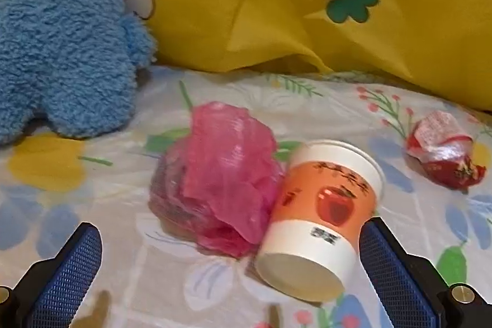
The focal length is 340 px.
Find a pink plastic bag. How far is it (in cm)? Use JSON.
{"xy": [217, 179], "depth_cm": 17.0}
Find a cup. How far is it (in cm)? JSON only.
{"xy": [332, 187], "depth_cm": 18.4}
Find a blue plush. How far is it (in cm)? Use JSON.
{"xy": [50, 43], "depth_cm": 22.7}
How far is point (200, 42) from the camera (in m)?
0.306
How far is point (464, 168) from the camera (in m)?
0.276
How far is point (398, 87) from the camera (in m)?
0.397
